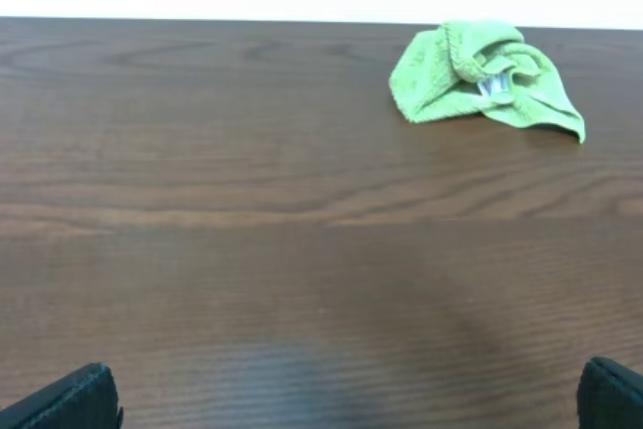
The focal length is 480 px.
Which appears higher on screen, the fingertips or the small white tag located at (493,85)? the small white tag located at (493,85)
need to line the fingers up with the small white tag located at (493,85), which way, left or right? right
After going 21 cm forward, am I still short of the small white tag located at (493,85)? yes
